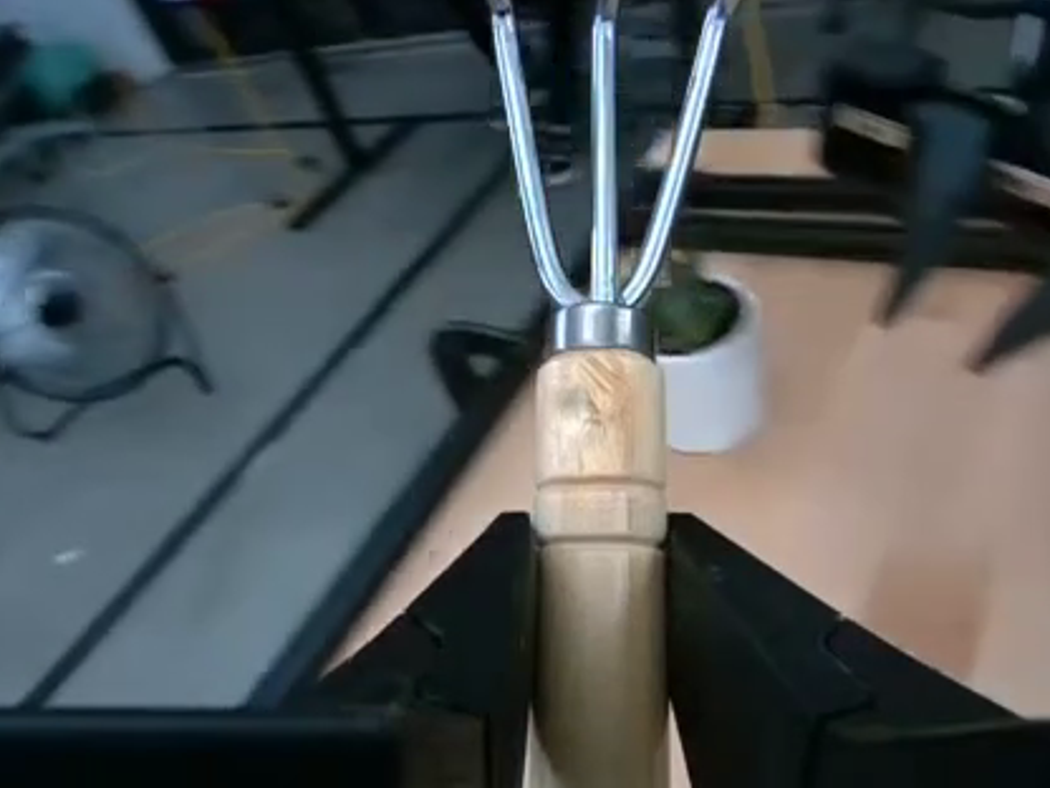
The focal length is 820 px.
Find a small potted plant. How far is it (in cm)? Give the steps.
Location: (702, 306)
Opposite edges: (698, 268), (723, 451)
Apparent size = sqrt((723 - 698)^2 + (451 - 268)^2) = 185 px
True size: about 10.3 cm
Depth = focal length * true size / apparent size = 820 * 10.3 / 185 = 45.7 cm
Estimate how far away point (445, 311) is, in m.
2.211
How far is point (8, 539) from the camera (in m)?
2.025
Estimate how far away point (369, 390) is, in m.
2.055
